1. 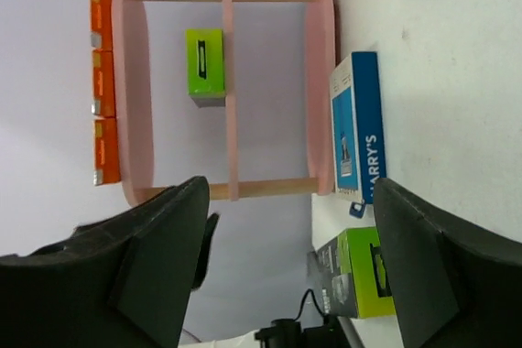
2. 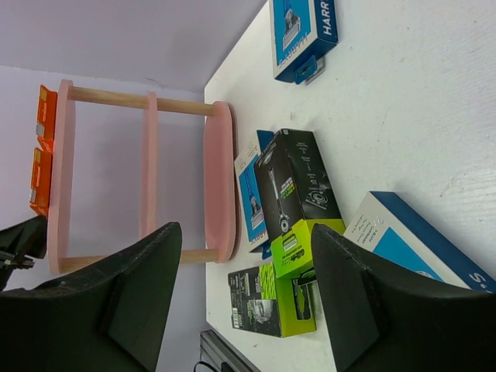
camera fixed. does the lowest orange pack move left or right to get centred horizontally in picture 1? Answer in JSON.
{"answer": "right"}
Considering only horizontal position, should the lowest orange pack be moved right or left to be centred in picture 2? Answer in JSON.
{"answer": "right"}
